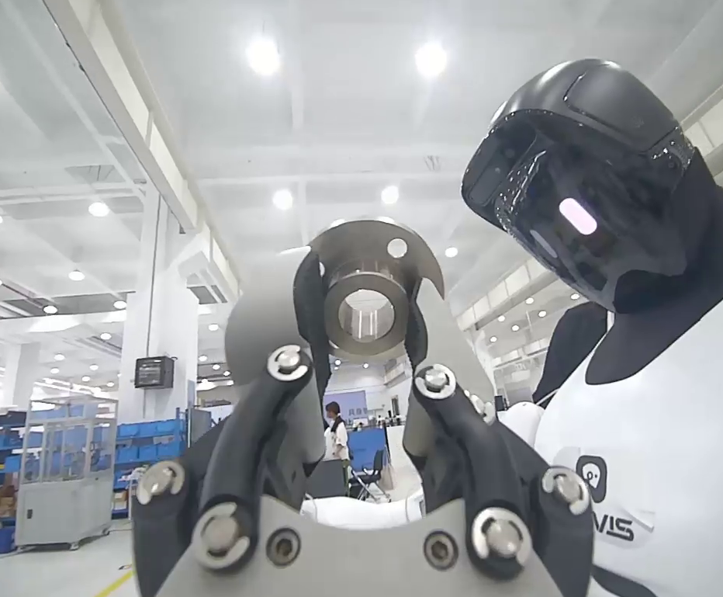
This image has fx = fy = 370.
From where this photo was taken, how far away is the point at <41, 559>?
4.09 meters.
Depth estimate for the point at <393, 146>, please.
5.40 meters.
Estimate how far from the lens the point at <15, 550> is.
4.33 meters.
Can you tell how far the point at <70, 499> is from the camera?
4.51 meters.
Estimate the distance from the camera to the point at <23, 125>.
4.26 meters.
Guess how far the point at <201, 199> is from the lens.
6.11 meters.
